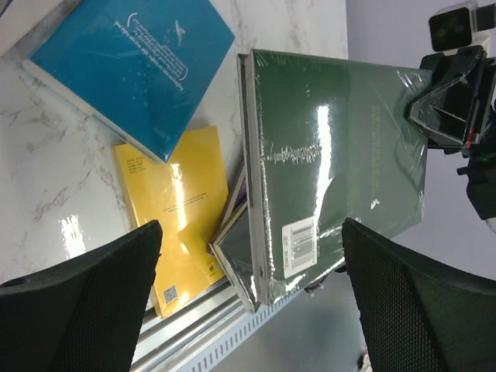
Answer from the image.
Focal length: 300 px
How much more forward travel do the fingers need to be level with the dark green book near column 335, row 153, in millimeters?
approx. 69 mm
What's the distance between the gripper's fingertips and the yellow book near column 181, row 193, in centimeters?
approx. 24.9 cm
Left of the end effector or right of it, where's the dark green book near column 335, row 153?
right
